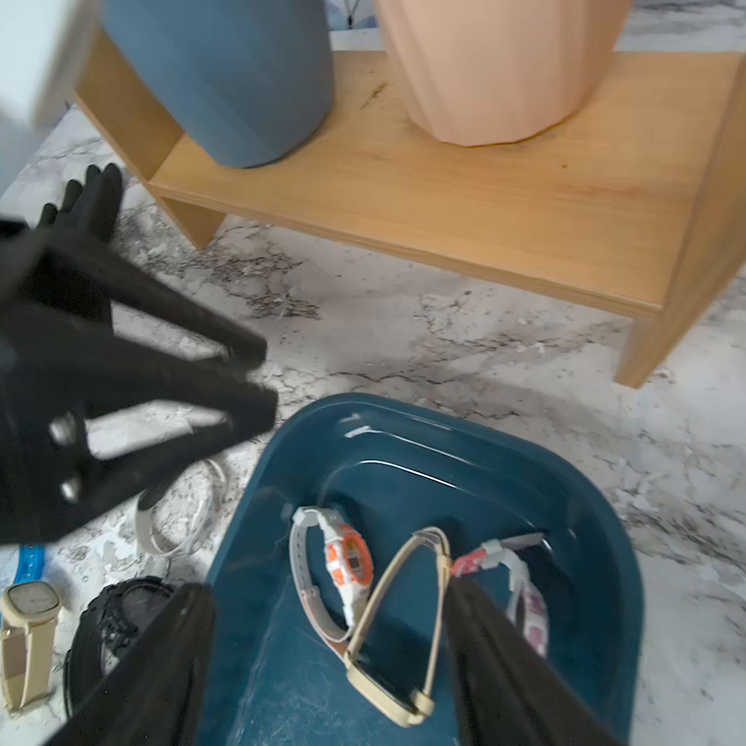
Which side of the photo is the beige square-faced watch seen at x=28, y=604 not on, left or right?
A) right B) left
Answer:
A)
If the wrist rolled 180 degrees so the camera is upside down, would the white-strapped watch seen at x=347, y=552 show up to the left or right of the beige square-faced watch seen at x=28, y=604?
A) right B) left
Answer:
B)
